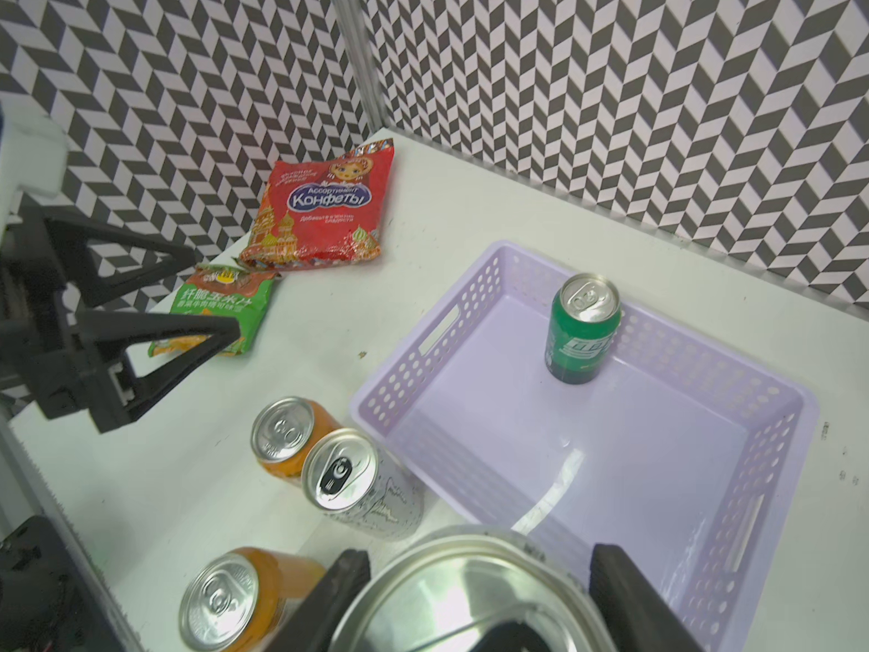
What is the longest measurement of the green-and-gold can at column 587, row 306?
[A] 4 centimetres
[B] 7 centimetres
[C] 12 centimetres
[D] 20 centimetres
[C] 12 centimetres
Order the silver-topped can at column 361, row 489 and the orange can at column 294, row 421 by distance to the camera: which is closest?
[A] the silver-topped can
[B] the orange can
[A] the silver-topped can
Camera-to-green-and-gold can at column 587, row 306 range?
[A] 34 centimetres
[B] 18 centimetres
[A] 34 centimetres
